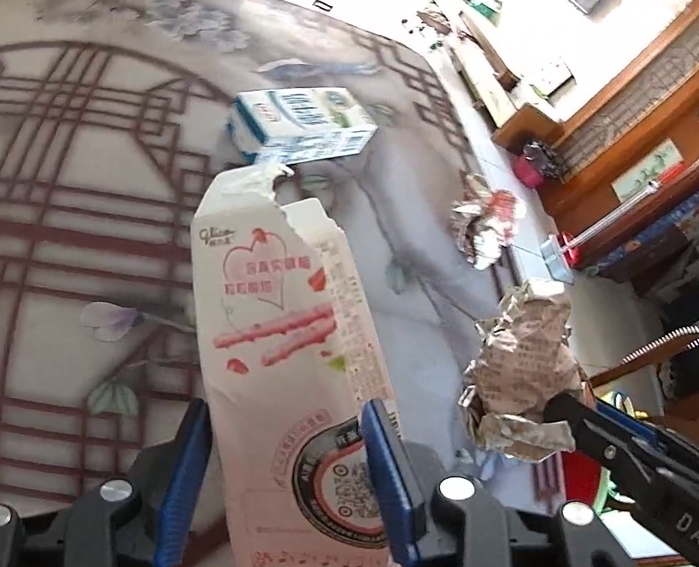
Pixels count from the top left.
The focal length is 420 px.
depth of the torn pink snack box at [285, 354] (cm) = 11.2
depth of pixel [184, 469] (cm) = 8.2
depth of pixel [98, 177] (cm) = 23.4
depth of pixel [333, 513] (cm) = 10.5
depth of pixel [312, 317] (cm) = 11.7
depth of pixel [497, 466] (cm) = 29.4
